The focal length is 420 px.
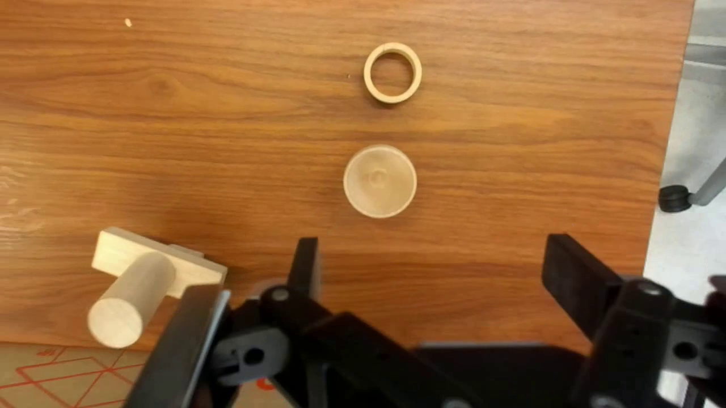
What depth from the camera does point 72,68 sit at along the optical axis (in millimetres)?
313

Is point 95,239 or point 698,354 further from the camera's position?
point 95,239

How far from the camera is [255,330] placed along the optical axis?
0.111m

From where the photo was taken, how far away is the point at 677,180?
41.99 inches

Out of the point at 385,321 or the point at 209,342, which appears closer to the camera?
the point at 209,342

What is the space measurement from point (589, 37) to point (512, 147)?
0.306ft

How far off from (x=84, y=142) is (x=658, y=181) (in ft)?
1.459

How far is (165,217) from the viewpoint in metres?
0.335

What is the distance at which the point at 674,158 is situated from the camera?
3.468 feet

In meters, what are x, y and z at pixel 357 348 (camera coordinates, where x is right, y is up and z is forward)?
(-0.001, -0.030, 0.086)

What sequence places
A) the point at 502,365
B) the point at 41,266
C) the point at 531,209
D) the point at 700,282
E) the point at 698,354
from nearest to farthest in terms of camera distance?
the point at 502,365 < the point at 698,354 < the point at 531,209 < the point at 41,266 < the point at 700,282

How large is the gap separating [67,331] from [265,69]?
28.1 centimetres

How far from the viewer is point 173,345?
9.3 centimetres

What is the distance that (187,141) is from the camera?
322 mm

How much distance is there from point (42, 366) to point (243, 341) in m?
0.349

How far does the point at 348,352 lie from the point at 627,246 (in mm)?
324

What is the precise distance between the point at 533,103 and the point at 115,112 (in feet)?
1.039

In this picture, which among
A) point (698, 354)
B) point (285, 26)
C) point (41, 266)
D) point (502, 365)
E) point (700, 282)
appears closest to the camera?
point (502, 365)

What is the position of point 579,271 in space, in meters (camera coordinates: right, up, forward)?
(0.071, -0.022, 0.137)

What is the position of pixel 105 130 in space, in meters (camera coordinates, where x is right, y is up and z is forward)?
(-0.198, 0.057, 0.322)

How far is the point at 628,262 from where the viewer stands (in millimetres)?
332

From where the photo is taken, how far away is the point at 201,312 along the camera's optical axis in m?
0.103

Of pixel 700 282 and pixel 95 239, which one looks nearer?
pixel 95 239
